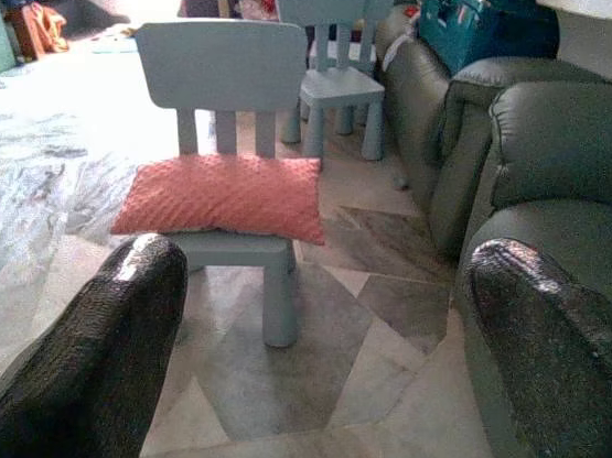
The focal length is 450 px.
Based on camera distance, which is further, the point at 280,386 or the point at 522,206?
the point at 280,386

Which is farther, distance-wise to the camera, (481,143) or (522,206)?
(481,143)

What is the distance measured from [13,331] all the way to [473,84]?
1.241m

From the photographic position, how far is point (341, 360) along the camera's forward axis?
105.6 cm

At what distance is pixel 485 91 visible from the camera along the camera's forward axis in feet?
3.152

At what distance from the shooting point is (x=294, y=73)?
100.3 centimetres

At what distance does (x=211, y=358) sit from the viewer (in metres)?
1.048

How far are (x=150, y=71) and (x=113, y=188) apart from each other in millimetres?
742

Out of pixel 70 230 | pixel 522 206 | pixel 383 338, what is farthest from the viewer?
pixel 70 230

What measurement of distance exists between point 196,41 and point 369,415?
0.883 meters

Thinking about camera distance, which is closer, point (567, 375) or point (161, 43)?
point (567, 375)

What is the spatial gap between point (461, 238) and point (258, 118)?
2.006ft

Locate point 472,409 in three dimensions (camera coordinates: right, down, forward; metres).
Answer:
(0.359, 0.389, 0.971)

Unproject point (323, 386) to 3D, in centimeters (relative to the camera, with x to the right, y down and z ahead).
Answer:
(3.9, 35.2, 99.9)

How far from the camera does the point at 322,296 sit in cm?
121.9

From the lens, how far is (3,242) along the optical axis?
1364 millimetres

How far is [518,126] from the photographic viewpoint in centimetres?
80.4

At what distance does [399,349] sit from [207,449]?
0.488 metres

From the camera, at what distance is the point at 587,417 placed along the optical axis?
0.068m

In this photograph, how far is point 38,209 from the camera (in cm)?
150.2

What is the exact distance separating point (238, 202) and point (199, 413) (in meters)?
0.453

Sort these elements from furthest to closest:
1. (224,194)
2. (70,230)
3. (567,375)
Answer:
(70,230) → (224,194) → (567,375)

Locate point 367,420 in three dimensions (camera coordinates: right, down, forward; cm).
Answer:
(12.9, 40.1, 94.2)
